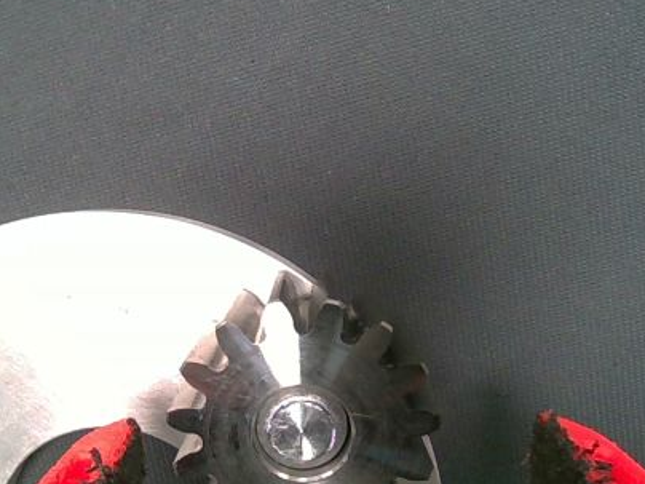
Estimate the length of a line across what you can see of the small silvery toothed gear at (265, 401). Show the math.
Real size ≈ 3.7 cm
Opposite edges: (189, 356), (396, 479)
Size in pixels = √((396 - 189)² + (479 - 356)²) = 241 px
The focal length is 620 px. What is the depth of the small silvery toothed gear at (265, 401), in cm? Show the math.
Distance from the camera = focal length × real size / size in pixels = 620 × 3.7 / 241 = 9.5 cm
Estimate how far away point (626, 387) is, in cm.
12.7
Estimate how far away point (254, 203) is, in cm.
12.3
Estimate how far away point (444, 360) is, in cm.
12.8
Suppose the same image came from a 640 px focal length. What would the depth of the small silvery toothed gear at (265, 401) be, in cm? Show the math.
Distance from the camera = focal length × real size / size in pixels = 640 × 3.7 / 241 = 9.8 cm
